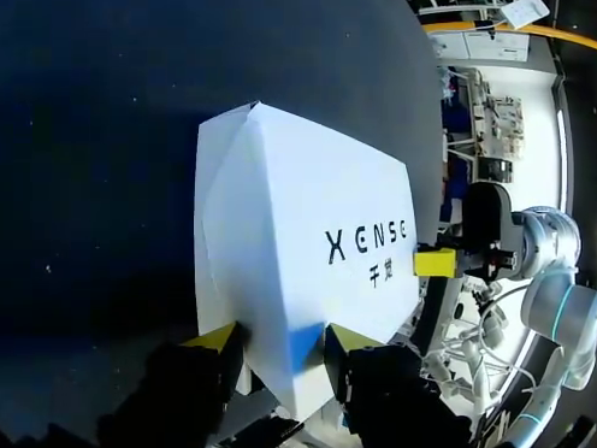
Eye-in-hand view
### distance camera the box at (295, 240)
0.096m.

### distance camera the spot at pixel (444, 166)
3.570m.

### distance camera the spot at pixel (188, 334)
0.126m.

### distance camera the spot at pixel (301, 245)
0.099m.

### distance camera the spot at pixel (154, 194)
0.106m.

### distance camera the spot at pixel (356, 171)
0.138m.

